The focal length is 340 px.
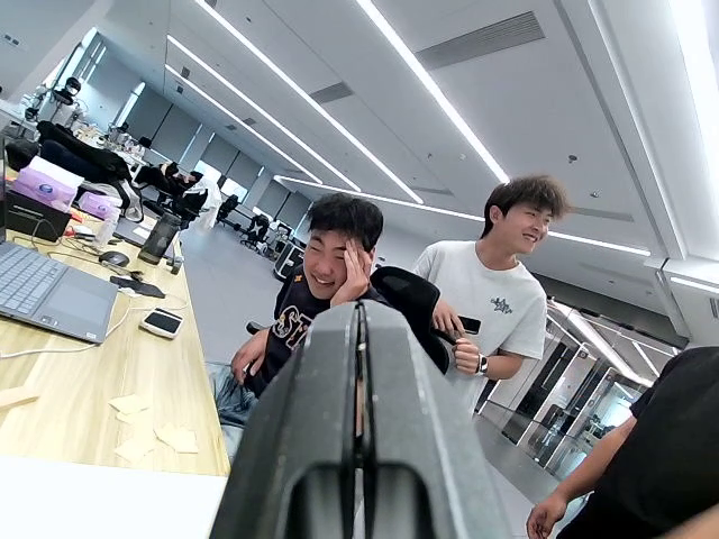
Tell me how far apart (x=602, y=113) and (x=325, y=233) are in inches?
83.35

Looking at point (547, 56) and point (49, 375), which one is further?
point (547, 56)

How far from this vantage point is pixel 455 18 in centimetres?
200.6

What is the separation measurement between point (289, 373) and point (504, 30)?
2476mm

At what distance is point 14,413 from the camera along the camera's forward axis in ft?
1.335

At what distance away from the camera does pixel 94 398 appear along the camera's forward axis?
20.11 inches

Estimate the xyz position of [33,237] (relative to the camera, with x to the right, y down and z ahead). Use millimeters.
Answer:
(-854, -136, 884)

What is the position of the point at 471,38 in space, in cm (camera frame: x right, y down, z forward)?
(67.7, -151.9, 206.5)

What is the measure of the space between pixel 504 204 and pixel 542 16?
4.626ft

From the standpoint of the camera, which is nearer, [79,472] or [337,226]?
[79,472]

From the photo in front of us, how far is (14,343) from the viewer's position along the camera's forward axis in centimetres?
51.3

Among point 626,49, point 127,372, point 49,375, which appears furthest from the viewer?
point 626,49

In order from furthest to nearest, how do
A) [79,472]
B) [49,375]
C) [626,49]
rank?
1. [626,49]
2. [49,375]
3. [79,472]

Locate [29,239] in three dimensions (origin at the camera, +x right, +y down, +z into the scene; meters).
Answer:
(-0.842, -0.127, 0.863)

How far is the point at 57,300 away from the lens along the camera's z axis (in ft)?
2.199

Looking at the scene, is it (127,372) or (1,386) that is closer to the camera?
(1,386)

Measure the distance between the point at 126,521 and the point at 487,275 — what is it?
3.283 feet

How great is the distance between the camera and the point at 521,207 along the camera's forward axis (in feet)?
3.223

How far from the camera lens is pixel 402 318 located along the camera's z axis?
8.5 cm

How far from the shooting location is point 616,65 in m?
1.694

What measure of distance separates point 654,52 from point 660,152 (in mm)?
682

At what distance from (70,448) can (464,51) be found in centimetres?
266.6

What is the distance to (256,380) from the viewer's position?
2.988 feet
